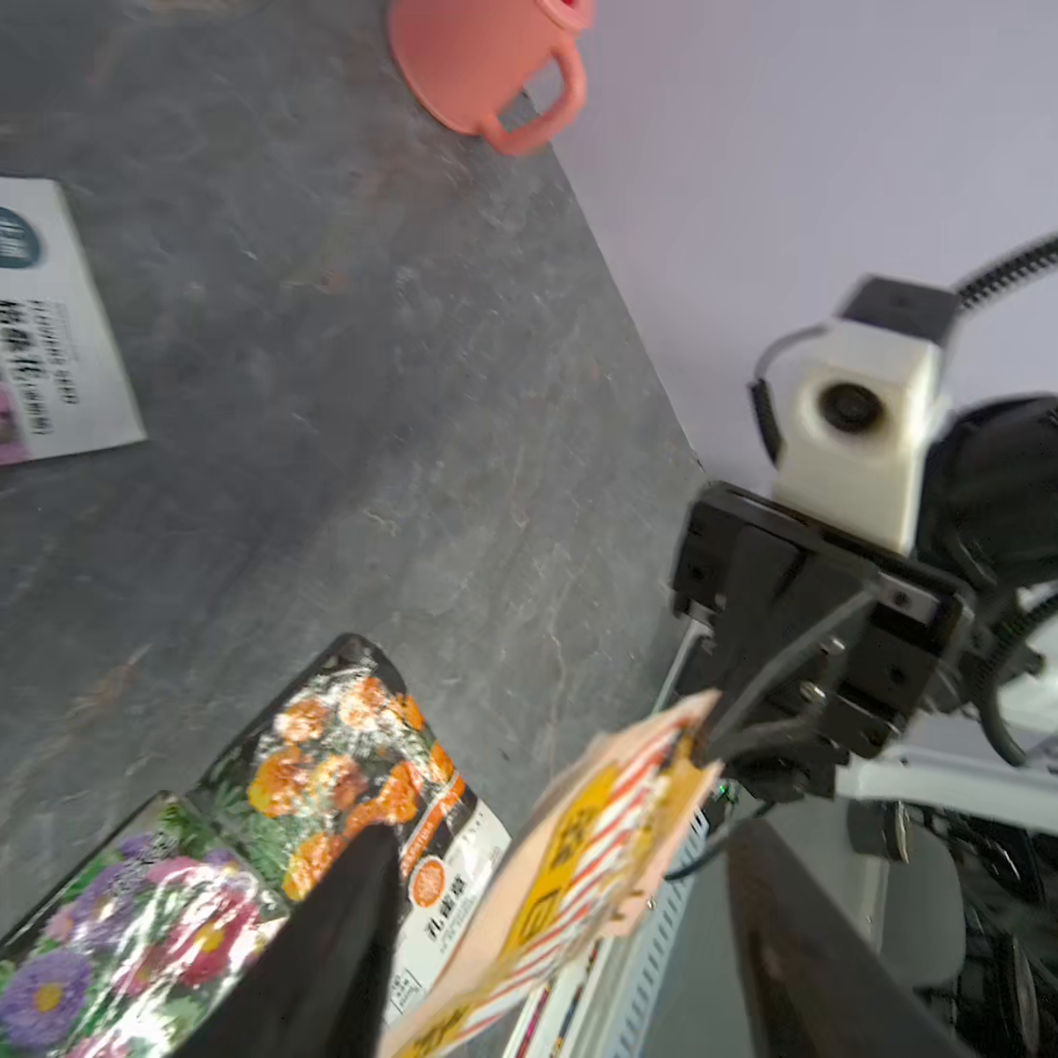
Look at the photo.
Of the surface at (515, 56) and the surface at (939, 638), the surface at (515, 56) is lower.
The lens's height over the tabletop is 317 mm.
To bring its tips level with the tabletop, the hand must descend 245 mm.
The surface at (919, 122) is 264 mm above the tabletop.
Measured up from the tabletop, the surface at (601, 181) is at 0 mm.
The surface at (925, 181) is 258 mm above the tabletop.
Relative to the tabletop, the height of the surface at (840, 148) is 206 mm.
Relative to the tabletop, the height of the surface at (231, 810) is 0 mm.
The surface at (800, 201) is 164 mm above the tabletop.
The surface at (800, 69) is 197 mm above the tabletop.
